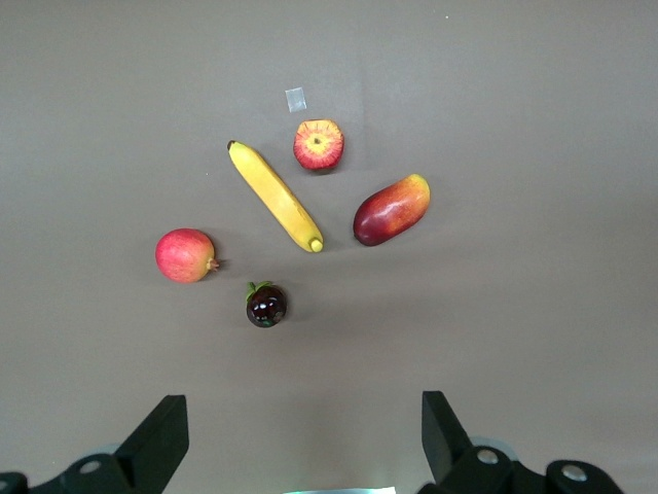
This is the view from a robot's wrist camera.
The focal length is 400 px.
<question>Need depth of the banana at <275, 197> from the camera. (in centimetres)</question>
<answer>54.7 cm</answer>
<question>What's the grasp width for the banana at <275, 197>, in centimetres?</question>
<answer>4.0 cm</answer>
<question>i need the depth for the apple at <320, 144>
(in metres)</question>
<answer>0.507 m</answer>
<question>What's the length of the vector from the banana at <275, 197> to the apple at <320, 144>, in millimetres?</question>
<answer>97 mm</answer>
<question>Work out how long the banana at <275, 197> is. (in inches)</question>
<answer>7.4 in</answer>
